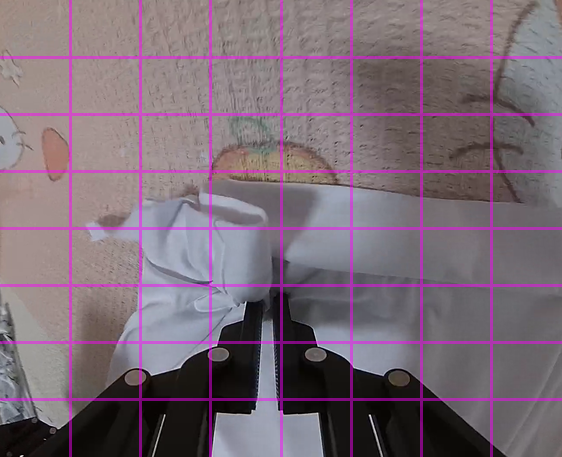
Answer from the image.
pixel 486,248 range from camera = 8.6 centimetres
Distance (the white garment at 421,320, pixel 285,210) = 7.4 centimetres
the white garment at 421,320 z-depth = 9.4 centimetres
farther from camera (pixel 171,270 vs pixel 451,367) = pixel 171,270
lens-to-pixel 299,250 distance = 10.7 centimetres
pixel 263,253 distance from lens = 10.0 centimetres
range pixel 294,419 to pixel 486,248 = 12.0 centimetres
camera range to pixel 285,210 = 11.1 centimetres
